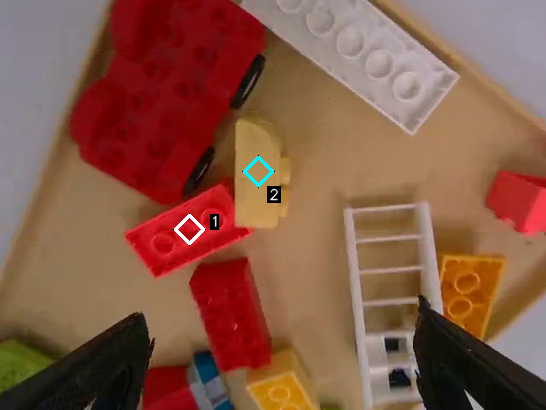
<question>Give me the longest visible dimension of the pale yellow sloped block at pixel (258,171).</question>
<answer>That's around 2.0 inches.</answer>
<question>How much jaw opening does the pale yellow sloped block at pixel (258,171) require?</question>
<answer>It measures about 1.0 inches.</answer>
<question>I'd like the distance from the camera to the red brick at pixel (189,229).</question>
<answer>It's 7.1 inches away.</answer>
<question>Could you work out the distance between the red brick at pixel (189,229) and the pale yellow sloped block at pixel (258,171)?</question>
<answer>They're about 2.2 inches apart.</answer>
